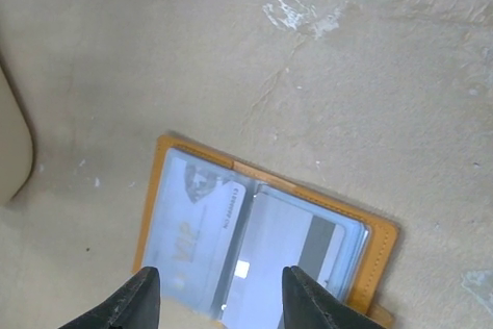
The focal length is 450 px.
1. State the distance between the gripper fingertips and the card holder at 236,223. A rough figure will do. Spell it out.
one hundred twelve millimetres
